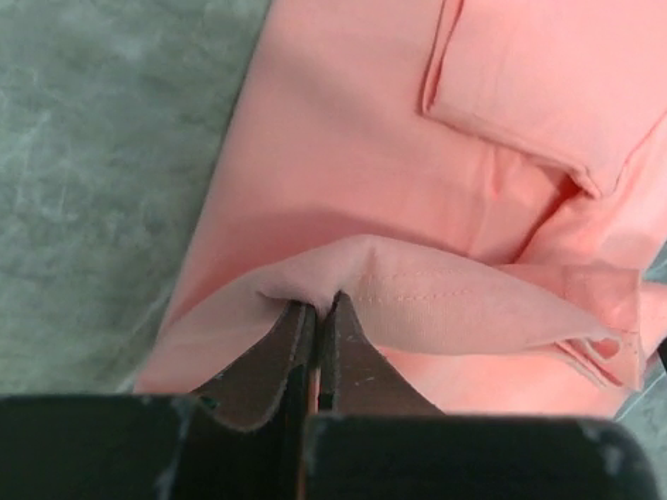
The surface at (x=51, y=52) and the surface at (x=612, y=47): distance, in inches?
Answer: 7.5 in
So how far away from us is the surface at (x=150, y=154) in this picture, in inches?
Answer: 6.2 in
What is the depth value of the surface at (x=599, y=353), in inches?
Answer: 7.5 in
